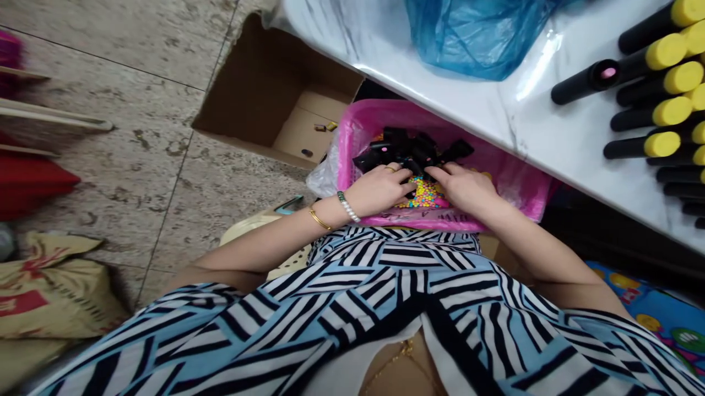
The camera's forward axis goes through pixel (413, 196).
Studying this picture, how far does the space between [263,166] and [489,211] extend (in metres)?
0.988

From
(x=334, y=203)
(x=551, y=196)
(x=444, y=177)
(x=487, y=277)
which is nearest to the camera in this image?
(x=487, y=277)

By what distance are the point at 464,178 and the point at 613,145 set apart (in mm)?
181

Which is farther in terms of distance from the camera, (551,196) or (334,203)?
(551,196)

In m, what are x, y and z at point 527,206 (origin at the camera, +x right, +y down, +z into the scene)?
(0.210, 0.025, 0.329)

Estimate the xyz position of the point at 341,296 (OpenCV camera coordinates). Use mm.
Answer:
(-62, 116, 154)

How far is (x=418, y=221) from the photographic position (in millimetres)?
299

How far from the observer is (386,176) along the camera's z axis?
0.908 ft

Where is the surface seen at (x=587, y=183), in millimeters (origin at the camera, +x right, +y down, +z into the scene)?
(221, -23, 227)

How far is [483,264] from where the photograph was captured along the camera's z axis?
21.7 cm

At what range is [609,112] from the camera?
8.15 inches

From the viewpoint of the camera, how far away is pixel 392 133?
0.315 m

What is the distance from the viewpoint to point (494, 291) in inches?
7.28

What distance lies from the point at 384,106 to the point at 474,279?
0.328 m

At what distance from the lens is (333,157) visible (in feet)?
0.926

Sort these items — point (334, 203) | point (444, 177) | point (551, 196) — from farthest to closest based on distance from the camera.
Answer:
point (551, 196) > point (444, 177) > point (334, 203)

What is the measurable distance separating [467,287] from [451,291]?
0.019 meters

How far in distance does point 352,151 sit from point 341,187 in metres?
0.079

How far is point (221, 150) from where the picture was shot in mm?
779

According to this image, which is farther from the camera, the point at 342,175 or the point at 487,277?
the point at 342,175

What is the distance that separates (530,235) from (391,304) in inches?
9.11

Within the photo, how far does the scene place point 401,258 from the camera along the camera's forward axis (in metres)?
0.204
